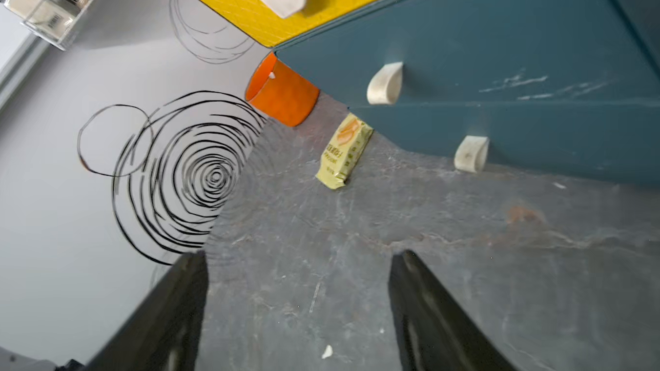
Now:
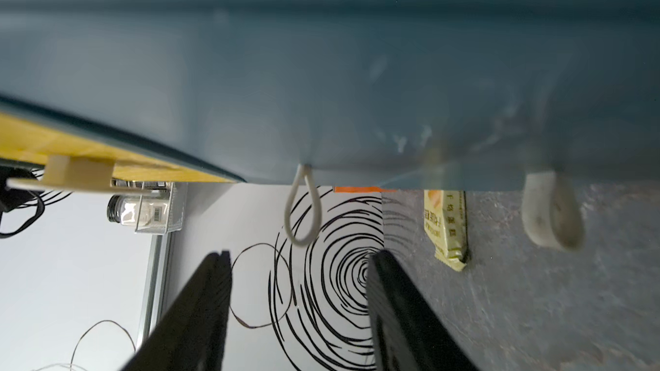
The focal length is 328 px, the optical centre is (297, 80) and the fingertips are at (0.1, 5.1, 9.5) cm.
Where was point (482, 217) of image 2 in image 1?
[373, 162]
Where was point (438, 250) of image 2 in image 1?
[325, 171]
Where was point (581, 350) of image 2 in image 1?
[411, 236]
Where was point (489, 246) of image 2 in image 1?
[370, 179]
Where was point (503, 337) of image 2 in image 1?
[352, 228]
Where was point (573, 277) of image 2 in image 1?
[427, 202]
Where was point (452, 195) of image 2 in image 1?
[359, 143]
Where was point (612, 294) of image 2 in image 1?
[447, 212]
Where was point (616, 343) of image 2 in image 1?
[435, 233]
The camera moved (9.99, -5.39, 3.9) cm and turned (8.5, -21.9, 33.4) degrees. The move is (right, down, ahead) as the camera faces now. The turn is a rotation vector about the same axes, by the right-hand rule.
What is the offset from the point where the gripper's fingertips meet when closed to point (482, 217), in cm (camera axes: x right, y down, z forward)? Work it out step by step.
In image 1: (373, 162)
Lens distortion: small
With the camera's turn undone = (373, 162) rotated by (-8.5, 21.9, -33.4) degrees = (587, 124)
Parallax in x = 587 - 482 = 105 px
Pixels from centre = 587 - 297 = 290 px
Depth = (focal length · move right - pixels from centre · move ahead) / parallax = (328 · 9.99 - 290 · 3.9) / 105 = (3276.72 - 1131) / 105 = 2145.72 / 105 = 20.4 cm
Right of the camera ≈ 11.5 cm
Down from the camera ≈ 8.0 cm
Offset = (right, down, depth) - fingertips = (11.5, 8.0, 20.4) - (0.1, 5.1, 9.5) = (11.4, 2.9, 10.9) cm
Between the fingers? no
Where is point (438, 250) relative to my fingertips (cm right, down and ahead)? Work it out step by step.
In image 1: (325, 171)
Lens distortion: small
With the camera's turn undone = (325, 171) rotated by (-8.5, 21.9, -33.4) degrees = (535, 164)
Parallax in x = 535 - 438 = 97 px
Pixels from centre = 535 - 297 = 238 px
Depth = (focal length · move right - pixels from centre · move ahead) / parallax = (328 · 9.99 - 238 · 3.9) / 97 = (3276.72 - 928.2) / 97 = 2348.52 / 97 = 24.2 cm
Right of the camera ≈ 10.4 cm
Down from the camera ≈ 11.7 cm
Offset = (right, down, depth) - fingertips = (10.4, 11.7, 24.2) - (0.1, 5.1, 9.5) = (10.3, 6.6, 14.7) cm
Between the fingers? no
